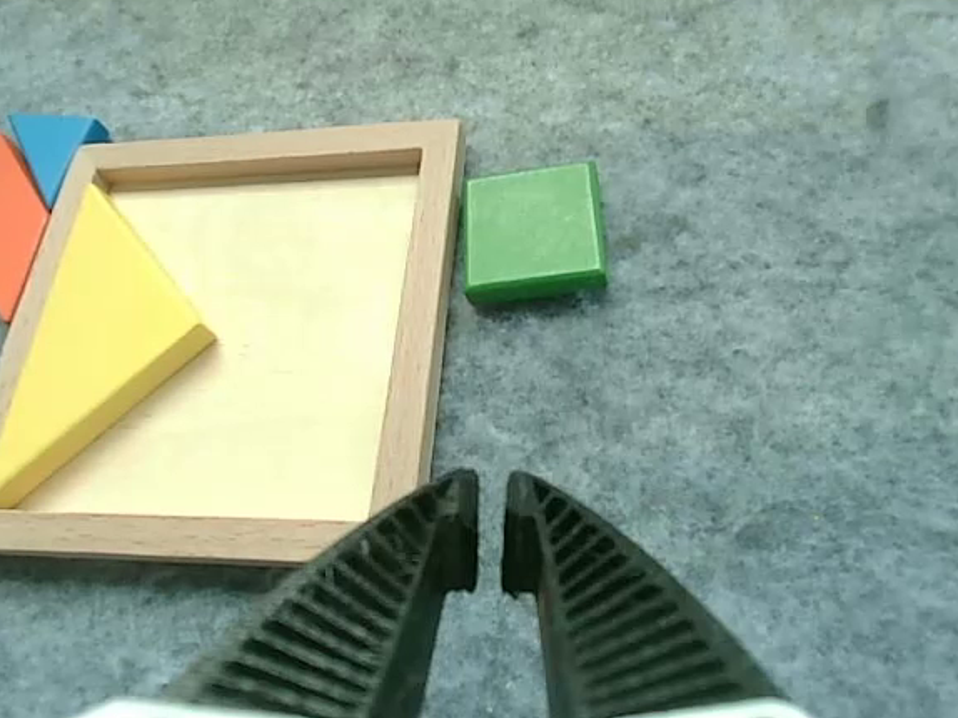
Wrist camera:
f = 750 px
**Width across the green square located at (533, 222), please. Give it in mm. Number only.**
34

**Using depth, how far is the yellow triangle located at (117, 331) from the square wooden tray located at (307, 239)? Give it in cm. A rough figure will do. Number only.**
5

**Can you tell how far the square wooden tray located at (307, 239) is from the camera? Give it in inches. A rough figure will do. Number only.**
8

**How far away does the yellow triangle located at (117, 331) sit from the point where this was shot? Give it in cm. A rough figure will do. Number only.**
19

